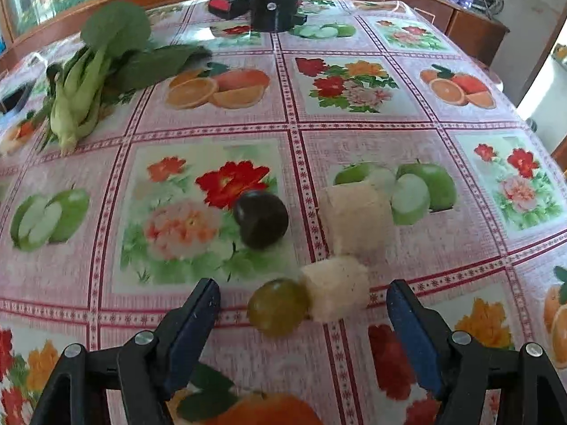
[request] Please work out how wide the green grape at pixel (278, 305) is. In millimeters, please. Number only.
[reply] 22
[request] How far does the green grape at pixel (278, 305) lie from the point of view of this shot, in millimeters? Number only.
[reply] 104
